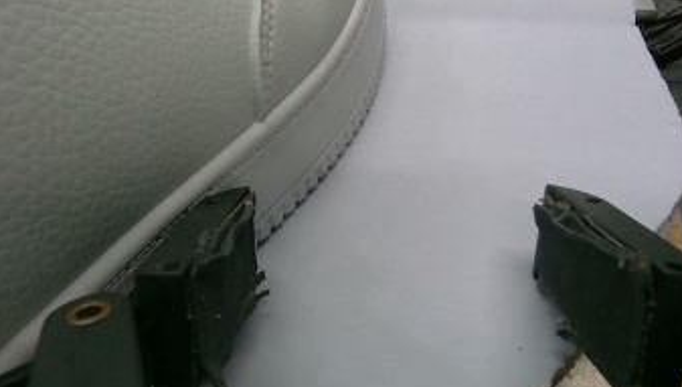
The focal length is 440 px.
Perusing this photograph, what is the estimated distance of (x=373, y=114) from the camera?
0.148 m

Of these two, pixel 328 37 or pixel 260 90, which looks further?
pixel 328 37

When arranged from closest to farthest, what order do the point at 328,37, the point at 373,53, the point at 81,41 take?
the point at 81,41, the point at 328,37, the point at 373,53

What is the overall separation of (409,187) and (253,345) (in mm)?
59

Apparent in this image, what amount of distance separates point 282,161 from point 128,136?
4.1 cm

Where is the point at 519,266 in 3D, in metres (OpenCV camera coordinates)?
(0.044, 0.018, 0.106)

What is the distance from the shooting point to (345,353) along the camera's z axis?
9.8cm

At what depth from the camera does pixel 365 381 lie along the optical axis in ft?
0.309

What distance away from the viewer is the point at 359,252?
115mm

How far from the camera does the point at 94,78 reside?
0.241 feet

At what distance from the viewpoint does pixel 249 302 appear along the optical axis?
102 millimetres

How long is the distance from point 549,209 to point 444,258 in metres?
0.031

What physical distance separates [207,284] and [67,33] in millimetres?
45

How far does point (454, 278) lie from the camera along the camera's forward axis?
0.350 ft

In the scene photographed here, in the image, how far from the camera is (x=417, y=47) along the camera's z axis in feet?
0.560

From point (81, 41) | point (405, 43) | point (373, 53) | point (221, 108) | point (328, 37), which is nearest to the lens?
point (81, 41)

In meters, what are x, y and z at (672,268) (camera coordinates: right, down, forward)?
(0.048, 0.011, 0.061)

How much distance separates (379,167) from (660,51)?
129.0 centimetres

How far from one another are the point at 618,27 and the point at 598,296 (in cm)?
13.9

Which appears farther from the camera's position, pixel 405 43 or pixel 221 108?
pixel 405 43

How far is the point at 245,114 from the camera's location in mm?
101

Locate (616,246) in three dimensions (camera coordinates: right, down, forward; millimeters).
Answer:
(44, 8, 69)
